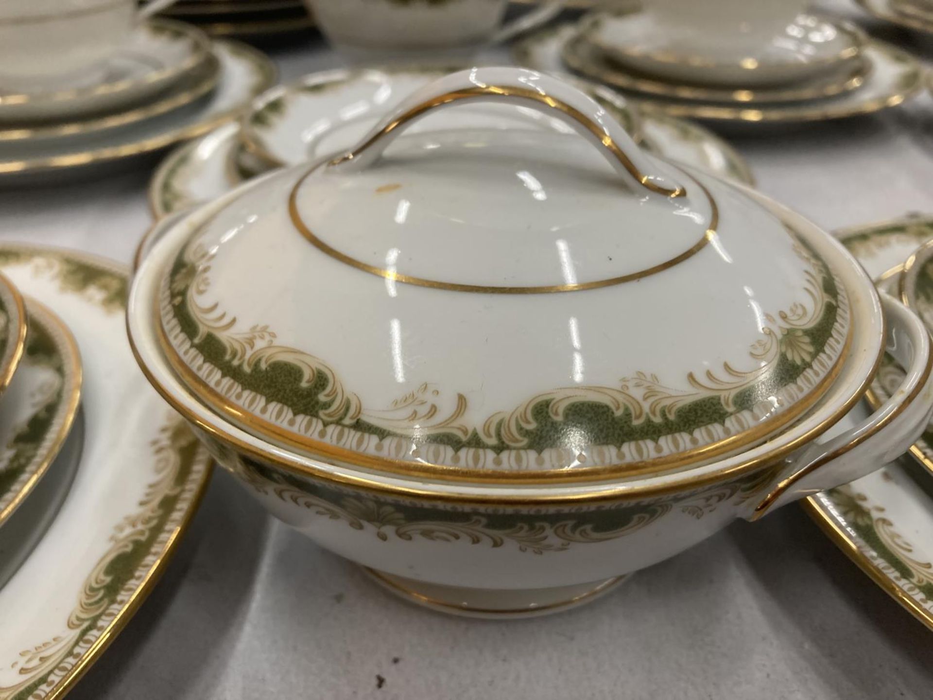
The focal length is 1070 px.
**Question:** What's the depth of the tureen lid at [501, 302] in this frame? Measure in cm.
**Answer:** I'd estimate 18.5 cm.

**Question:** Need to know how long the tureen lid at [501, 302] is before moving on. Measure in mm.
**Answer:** I'd say 122 mm.

